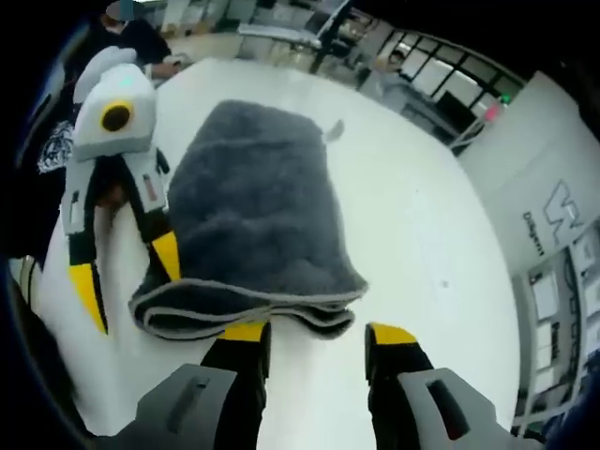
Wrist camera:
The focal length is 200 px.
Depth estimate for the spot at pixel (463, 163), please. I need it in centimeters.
238.9 centimeters

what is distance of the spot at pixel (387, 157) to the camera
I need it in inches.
16.2 inches

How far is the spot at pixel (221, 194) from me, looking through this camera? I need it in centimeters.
17.9 centimeters

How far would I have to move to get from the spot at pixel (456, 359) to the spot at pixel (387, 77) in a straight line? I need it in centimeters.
282.3 centimeters

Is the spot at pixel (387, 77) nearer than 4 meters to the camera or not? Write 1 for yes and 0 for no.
1

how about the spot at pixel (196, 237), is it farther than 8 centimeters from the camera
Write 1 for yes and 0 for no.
1

